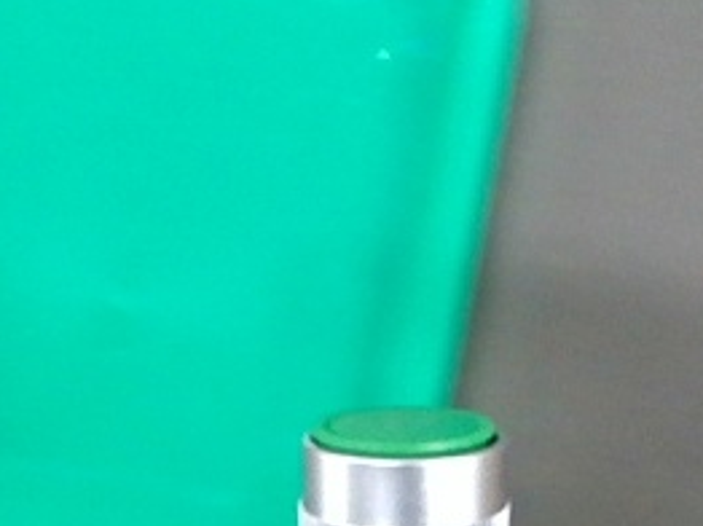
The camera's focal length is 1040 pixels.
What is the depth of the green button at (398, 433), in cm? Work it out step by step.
Actual size ≈ 2.4 cm
Edge pixels: (312, 433), (497, 433)
Apparent size = 497 - 312 = 185 px
Distance = focal length · actual size / apparent size = 1040 · 2.4 / 185 = 13.5 cm
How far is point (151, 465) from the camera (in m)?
0.43
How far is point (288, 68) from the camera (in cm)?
37.8
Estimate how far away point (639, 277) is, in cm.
41.1
